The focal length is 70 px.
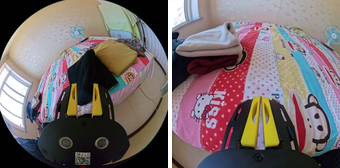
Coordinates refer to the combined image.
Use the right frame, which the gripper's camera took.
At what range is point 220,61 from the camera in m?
0.308

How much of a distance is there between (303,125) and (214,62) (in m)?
0.418

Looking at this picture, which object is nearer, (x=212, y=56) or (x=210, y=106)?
(x=210, y=106)

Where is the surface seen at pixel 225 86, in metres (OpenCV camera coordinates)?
(-0.110, 0.005, 0.260)

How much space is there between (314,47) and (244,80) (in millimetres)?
1010

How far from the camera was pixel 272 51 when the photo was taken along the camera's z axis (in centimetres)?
45.9

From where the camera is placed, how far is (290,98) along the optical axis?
24.3cm

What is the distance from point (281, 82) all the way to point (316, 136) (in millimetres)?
246

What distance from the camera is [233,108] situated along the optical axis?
213mm

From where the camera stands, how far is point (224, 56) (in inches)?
12.24

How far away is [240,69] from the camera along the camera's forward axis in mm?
325

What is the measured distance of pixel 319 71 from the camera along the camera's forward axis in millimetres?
410

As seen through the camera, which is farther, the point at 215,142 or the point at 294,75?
the point at 294,75

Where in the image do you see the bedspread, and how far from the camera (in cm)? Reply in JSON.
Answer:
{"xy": [293, 75], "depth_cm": 33.8}

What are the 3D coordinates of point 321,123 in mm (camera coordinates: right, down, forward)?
(246, 135, 184)

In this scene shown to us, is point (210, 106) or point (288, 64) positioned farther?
point (288, 64)

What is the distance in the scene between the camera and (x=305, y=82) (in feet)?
1.043

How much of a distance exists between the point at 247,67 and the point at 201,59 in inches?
7.91
